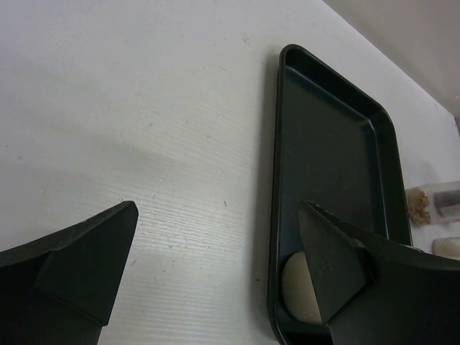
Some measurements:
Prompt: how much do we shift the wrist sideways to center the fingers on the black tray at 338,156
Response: Right by 15.6 centimetres.

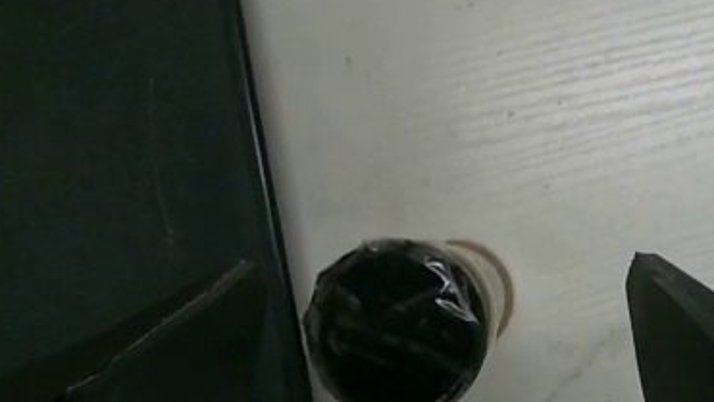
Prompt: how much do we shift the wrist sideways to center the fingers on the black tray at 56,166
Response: Left by 15.6 centimetres.

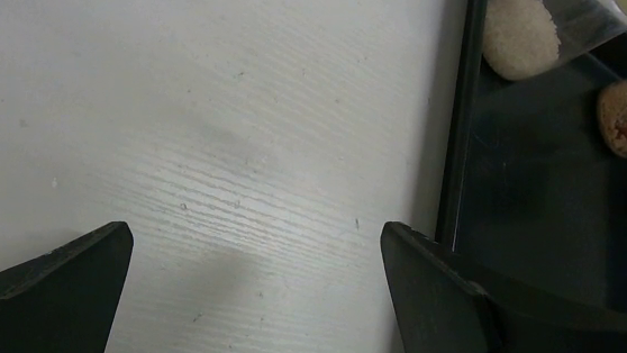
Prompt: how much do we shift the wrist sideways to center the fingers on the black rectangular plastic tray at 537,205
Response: Right by 18.8 centimetres.

